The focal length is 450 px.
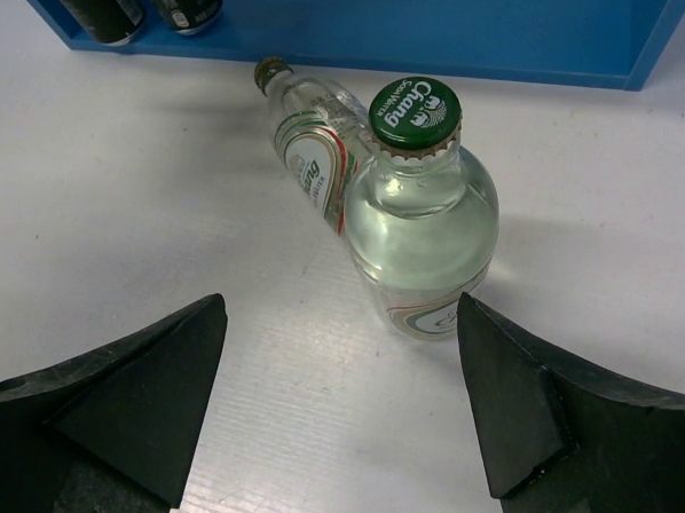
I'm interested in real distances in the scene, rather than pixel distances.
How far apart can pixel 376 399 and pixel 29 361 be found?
0.241 m

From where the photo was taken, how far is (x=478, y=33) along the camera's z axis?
1.145ft

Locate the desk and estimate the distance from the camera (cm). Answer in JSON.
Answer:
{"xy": [118, 208], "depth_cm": 35.3}

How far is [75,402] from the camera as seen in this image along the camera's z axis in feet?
0.236

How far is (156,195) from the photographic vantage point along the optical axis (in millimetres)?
352

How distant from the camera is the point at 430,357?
265 mm

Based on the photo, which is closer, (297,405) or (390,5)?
(297,405)

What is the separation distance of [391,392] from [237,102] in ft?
0.868

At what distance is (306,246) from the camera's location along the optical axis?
0.310m

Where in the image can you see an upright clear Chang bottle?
(422, 226)

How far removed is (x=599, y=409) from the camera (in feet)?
0.197

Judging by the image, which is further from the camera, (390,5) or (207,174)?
(390,5)

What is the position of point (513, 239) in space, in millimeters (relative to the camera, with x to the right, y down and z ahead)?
(110, -11, 285)

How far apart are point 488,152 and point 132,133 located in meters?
0.292

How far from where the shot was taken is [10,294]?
339 mm

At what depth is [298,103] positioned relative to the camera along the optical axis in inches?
11.02

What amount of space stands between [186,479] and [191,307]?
0.045 metres

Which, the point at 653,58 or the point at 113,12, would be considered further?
the point at 113,12

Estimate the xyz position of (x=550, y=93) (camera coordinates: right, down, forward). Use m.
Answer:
(0.154, -0.121, 0.325)
